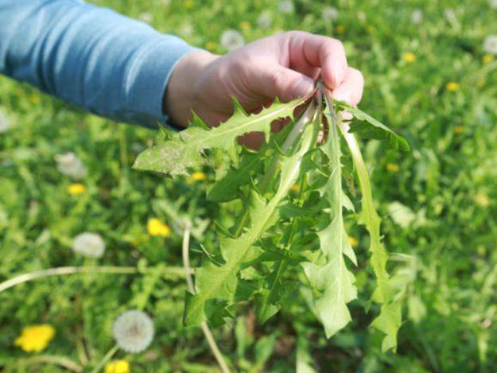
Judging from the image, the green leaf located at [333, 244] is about 200mm long.
